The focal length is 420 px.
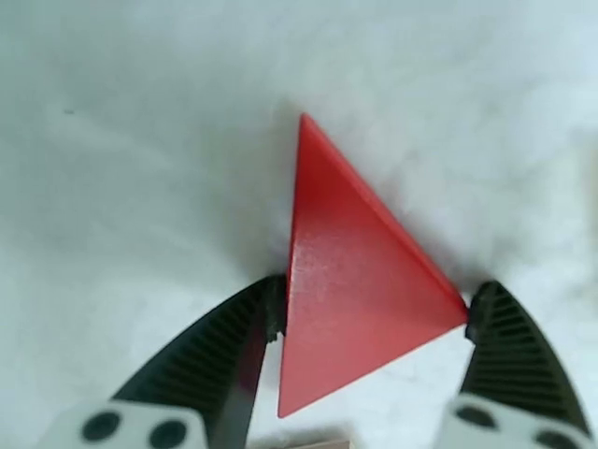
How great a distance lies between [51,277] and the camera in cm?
13.1

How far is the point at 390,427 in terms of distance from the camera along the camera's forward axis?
15.8cm

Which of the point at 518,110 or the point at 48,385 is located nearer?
the point at 518,110

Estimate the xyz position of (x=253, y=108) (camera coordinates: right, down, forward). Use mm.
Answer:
(-13, -27, 99)

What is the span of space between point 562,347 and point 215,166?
0.388ft

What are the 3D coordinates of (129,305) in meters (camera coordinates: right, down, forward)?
(-0.057, 0.026, 0.135)

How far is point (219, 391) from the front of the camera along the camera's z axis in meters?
0.085

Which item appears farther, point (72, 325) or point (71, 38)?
point (72, 325)

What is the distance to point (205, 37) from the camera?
92 millimetres

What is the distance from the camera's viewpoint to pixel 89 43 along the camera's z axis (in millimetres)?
94

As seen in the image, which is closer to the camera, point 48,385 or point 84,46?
point 84,46

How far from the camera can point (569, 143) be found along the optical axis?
98mm

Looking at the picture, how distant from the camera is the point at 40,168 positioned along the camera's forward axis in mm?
111

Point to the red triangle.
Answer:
(347, 271)

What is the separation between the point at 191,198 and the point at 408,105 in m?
0.060

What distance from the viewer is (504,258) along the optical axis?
11.6 centimetres

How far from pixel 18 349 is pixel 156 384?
3.70 inches

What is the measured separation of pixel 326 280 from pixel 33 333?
104 mm
